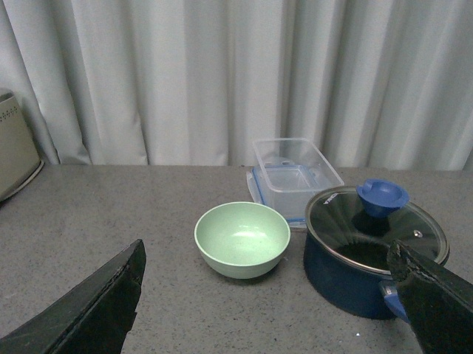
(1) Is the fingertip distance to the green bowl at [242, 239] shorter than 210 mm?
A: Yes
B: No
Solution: B
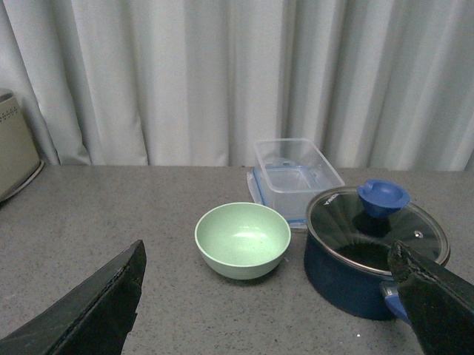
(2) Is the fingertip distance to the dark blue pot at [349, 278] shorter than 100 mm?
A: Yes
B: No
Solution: B
